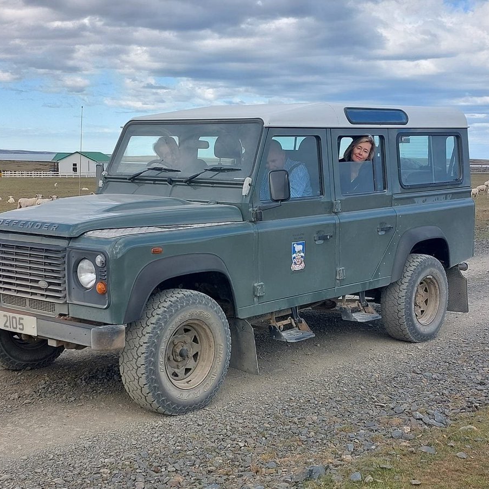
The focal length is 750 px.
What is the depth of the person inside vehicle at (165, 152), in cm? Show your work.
Endpoints: (166, 136), (166, 167)
True span ~ 29.8 cm
Apparent span = 167 - 136 = 31 px
Distance = focal length * true span / apparent span = 750 * 29.8 / 31 = 721.0 cm
